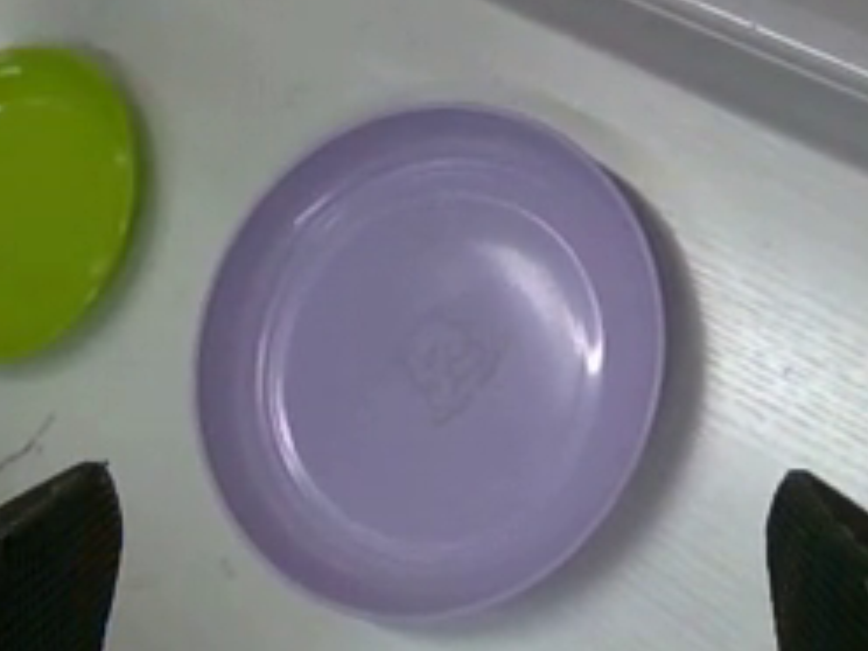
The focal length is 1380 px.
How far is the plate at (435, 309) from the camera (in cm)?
53.3
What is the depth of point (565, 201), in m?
0.523
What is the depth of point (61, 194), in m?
0.634
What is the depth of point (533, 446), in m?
0.516
